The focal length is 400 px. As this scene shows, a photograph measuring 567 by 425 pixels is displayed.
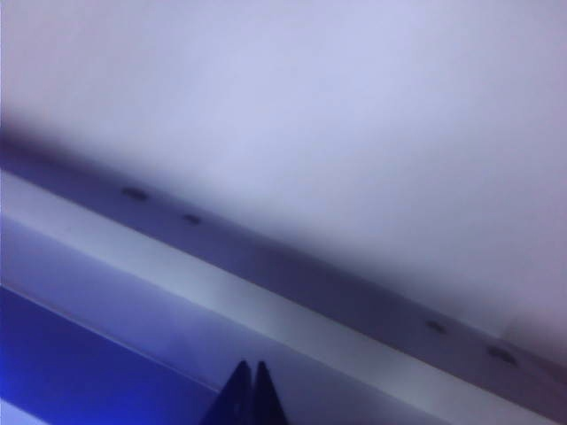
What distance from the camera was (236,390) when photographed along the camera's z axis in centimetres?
8.4
